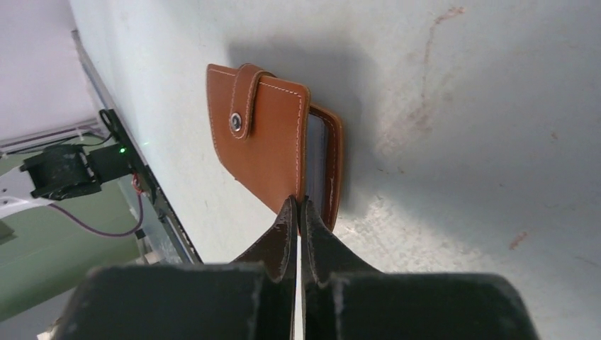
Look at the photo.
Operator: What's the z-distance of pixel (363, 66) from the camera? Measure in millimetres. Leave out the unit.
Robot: 118
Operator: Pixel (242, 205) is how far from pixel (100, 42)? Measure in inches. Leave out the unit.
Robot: 16.1
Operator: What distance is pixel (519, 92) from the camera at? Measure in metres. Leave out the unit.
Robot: 0.083
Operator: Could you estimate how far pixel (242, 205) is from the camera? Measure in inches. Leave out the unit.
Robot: 10.4
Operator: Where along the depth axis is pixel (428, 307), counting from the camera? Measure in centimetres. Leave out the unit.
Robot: 3.0
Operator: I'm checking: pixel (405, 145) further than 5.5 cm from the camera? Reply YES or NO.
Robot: YES.
